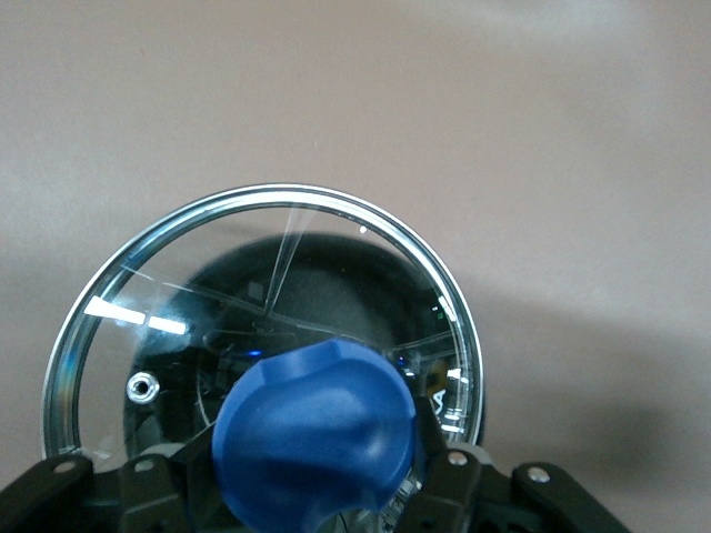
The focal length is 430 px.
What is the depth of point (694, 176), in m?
0.326
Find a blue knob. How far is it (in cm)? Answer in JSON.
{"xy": [317, 439], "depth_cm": 12.7}
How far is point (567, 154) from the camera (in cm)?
31.5
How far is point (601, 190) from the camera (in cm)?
31.6
